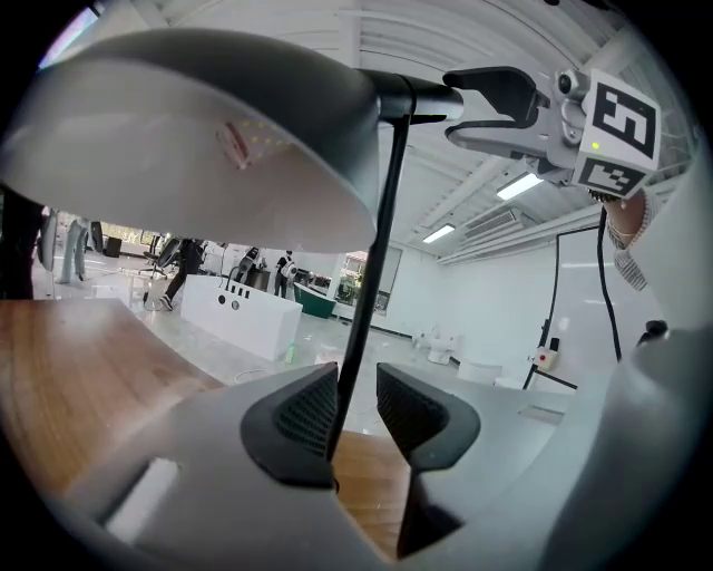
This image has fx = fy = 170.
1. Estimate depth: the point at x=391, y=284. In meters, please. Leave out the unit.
4.44
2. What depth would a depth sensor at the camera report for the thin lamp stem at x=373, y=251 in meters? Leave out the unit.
0.11
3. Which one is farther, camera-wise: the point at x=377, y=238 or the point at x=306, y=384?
point at x=377, y=238
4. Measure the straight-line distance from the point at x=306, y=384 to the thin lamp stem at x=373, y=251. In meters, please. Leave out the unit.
0.09
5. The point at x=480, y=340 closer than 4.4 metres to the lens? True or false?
True.
